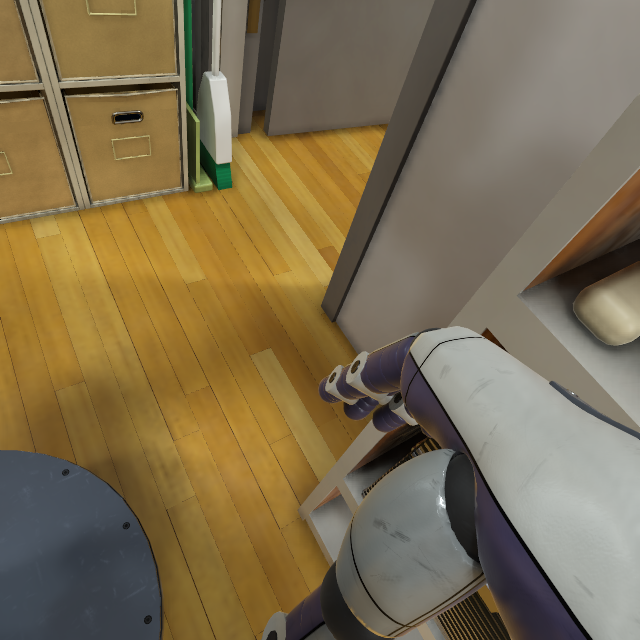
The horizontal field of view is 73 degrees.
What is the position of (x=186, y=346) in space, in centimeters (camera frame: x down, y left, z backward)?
(6.2, 31.2, -100.4)

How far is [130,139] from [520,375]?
3.987ft

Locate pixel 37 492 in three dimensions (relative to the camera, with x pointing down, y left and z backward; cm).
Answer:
(22.0, 36.1, -54.8)

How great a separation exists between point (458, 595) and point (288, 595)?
2.648 feet

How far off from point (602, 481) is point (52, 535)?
63.7 cm

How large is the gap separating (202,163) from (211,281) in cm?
48.5

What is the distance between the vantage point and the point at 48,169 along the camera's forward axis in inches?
41.08

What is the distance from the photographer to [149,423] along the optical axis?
2.902 feet

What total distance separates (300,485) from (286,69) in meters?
1.249

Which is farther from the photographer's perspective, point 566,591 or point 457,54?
point 457,54

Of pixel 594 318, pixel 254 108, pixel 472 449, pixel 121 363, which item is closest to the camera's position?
pixel 472 449

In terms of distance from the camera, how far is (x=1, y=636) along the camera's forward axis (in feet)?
1.525

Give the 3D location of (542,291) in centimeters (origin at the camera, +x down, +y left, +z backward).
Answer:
(-1.9, -14.5, -28.0)

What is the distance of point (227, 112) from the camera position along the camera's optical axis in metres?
1.192

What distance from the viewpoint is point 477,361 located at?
0.367ft

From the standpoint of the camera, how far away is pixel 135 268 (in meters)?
1.098

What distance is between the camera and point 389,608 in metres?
0.096

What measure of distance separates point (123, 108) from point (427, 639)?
1.190 m

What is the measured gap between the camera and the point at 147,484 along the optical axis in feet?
2.685

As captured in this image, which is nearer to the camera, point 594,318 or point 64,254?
point 594,318

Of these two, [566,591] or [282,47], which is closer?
[566,591]

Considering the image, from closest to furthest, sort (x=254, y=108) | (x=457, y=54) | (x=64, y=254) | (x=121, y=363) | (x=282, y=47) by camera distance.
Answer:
(x=457, y=54) → (x=121, y=363) → (x=64, y=254) → (x=282, y=47) → (x=254, y=108)

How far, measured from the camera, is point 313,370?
3.421 ft
